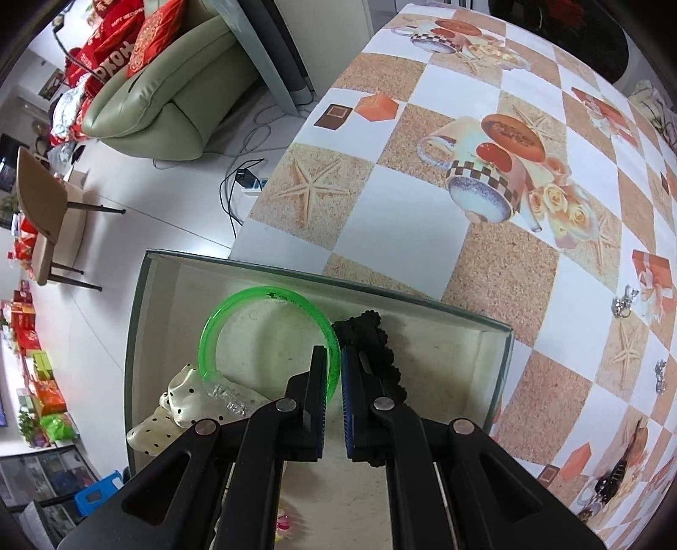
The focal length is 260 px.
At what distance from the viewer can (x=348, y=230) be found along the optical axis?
0.147 meters

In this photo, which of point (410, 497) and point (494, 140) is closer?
point (410, 497)

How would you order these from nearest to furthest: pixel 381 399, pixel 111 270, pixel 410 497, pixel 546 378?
pixel 410 497 < pixel 381 399 < pixel 546 378 < pixel 111 270

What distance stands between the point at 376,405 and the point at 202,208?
3.312ft

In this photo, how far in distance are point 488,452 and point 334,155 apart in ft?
0.566

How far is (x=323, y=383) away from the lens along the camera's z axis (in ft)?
0.294

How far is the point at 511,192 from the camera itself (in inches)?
5.01

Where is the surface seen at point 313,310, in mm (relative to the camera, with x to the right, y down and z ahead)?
(-9, 11, 130)

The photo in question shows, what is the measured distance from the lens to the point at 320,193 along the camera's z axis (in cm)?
15.4

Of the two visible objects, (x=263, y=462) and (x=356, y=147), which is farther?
(x=356, y=147)

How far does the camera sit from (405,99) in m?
0.150

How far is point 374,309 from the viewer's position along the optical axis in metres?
0.134

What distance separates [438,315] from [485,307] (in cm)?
3.8

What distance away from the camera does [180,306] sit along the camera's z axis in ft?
0.541

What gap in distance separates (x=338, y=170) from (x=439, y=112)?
9.0 centimetres

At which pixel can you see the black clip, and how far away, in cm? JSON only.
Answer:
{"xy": [372, 338], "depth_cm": 12.8}

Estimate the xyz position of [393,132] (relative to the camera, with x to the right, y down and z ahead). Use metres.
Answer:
(0.041, -0.105, 0.149)

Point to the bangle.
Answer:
(262,296)

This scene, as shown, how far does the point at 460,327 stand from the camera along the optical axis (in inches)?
4.89
